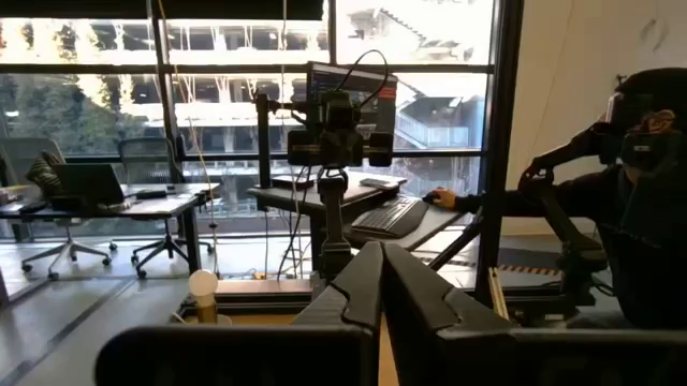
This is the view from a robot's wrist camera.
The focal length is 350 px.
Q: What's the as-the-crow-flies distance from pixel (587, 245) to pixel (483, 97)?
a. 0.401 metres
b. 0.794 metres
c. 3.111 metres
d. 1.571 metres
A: c
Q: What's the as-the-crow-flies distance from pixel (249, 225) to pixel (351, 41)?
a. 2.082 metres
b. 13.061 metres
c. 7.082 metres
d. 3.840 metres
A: a
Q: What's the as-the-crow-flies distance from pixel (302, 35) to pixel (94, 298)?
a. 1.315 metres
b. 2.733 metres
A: b
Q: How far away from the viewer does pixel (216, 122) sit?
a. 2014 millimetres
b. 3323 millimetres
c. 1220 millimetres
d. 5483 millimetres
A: b
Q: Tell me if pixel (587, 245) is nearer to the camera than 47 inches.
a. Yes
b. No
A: a
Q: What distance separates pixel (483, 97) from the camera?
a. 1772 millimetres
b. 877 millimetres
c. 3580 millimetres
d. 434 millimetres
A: c
